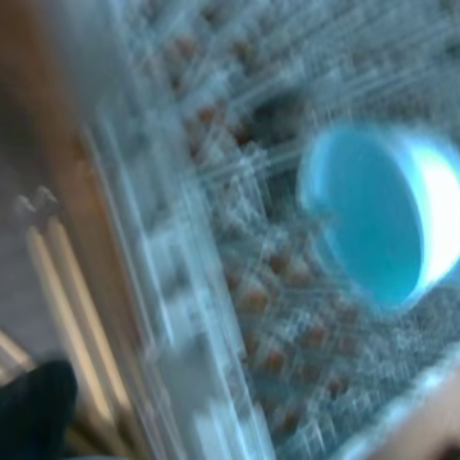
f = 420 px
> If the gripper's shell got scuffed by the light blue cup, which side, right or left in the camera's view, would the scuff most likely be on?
right
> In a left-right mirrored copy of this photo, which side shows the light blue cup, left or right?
left
